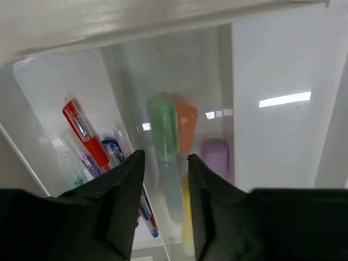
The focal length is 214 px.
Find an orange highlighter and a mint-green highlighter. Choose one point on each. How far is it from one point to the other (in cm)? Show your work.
Orange highlighter: pixel (187, 126), depth ≈ 17.4 cm
Mint-green highlighter: pixel (163, 130), depth ≈ 17.2 cm
Offset in the image plane ≈ 2.0 cm
Depth offset = 17.4 − 17.2 = 0.2 cm
Distance = √(offset in the image plane² + depth offset²) = √(2.0² + 0.2²) = 2.0 cm
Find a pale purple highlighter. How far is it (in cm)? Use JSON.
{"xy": [216, 158], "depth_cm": 19.1}
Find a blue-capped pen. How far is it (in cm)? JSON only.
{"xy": [113, 146], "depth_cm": 19.4}
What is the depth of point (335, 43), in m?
0.16
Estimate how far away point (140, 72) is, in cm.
16.5
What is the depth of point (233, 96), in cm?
18.1
